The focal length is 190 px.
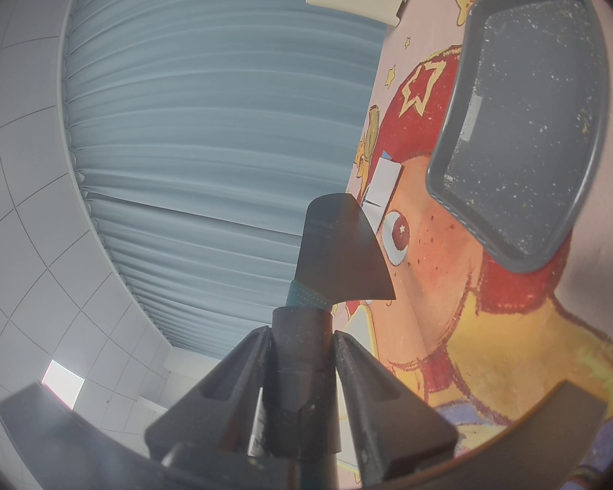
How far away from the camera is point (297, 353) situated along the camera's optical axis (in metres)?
0.071

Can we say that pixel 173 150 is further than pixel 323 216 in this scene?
Yes

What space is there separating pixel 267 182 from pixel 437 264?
0.973 metres

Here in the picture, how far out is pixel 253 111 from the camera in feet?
2.459

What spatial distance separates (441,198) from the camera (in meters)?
0.109

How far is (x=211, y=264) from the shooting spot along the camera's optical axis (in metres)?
1.388

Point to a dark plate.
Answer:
(523, 122)

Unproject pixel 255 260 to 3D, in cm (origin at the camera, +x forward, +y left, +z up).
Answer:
(133.3, 36.1, -11.6)

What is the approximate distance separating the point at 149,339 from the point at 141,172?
9.013 feet

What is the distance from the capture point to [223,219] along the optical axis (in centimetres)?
108.5

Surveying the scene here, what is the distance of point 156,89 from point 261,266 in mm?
1296

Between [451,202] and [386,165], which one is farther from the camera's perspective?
[386,165]

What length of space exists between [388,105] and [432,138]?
0.160m

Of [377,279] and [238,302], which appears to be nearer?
[377,279]

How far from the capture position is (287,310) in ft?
0.271

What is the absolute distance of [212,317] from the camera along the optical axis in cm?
194.4

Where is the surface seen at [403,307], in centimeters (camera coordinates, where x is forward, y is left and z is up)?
(15.7, -8.7, -5.7)

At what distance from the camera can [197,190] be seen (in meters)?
1.012
